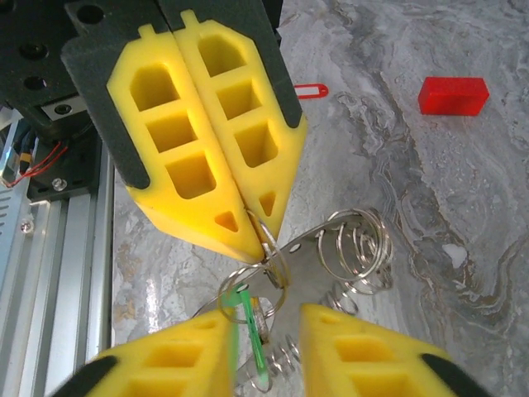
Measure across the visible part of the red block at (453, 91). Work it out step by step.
Physical size ≈ 3.9 cm
Edges: (453, 77), (453, 114)
Size in pixels = 114 − 77 = 37 px
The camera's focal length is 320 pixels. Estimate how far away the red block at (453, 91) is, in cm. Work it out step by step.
Depth = focal length × physical size / size in pixels = 320 × 3.9 / 37 = 33.7 cm
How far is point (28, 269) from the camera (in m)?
0.292
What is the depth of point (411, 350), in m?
0.065
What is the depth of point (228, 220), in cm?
8.7
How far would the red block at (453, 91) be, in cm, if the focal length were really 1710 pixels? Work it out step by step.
Depth = focal length × physical size / size in pixels = 1710 × 3.9 / 37 = 180.2 cm
